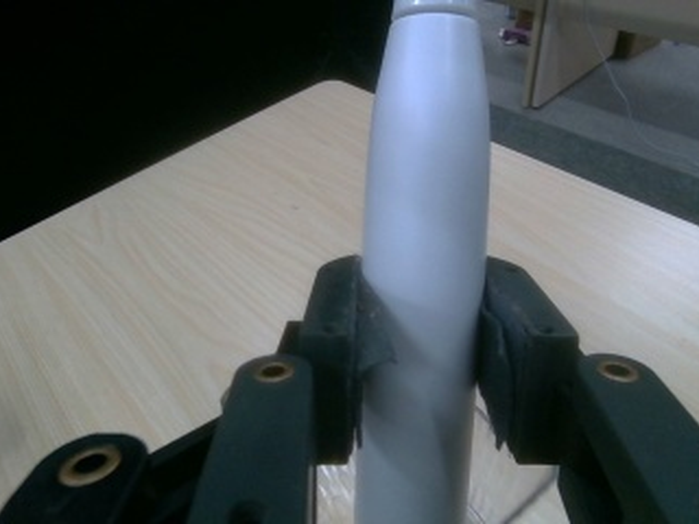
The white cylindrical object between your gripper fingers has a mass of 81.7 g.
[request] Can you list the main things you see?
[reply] Gripper fingers, a white cylindrical object, a wooden table, grey floor, a thin cable
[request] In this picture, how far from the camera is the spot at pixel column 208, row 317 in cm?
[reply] 38 cm
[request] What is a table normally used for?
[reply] A table is normally used as a flat surface for putting things on or working at.
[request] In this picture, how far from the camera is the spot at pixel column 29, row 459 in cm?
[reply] 31 cm
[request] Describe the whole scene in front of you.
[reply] My dark gripper fingers are closed around a smooth, white, upright cylindrical object. Behind it is a light wood-grain tabletop with a rounded corner. Beyond the table there is a grey floor with some furniture at the upper right, while the upper left is very dark.
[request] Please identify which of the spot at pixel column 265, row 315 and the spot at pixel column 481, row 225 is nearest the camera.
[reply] the spot at pixel column 481, row 225
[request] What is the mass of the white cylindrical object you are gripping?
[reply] The white cylindrical object has a mass of 81.7 g.
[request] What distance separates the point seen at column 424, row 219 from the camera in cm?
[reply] 9 cm
